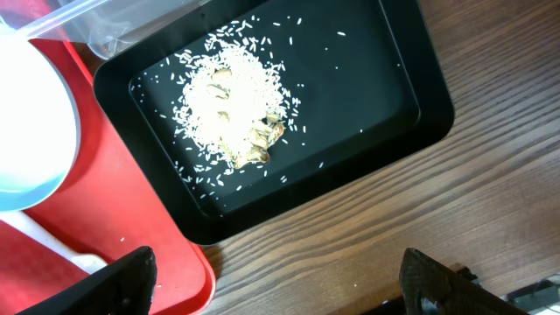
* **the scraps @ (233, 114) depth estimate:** 27.0 cm.
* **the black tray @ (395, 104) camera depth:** 27.5 cm.
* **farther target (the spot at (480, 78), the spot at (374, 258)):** The spot at (374, 258).
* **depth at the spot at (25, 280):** 32.6 cm.
